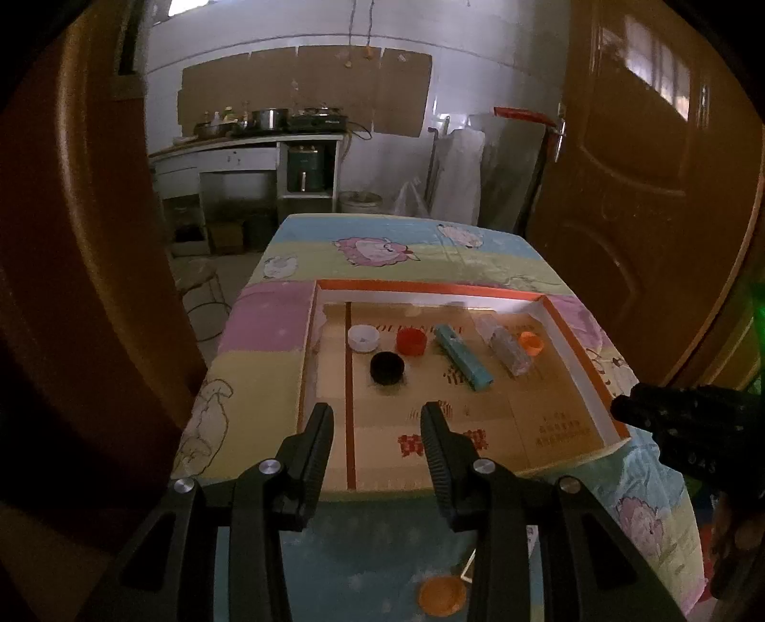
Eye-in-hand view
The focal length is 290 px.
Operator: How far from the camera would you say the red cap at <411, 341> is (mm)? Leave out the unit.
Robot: 283
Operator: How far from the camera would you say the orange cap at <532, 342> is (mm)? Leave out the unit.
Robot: 310
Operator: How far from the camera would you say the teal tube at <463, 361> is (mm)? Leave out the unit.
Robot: 269
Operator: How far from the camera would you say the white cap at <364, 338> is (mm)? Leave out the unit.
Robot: 282
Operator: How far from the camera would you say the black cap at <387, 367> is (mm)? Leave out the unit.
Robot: 256
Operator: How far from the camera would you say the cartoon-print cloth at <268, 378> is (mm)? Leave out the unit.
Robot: 249
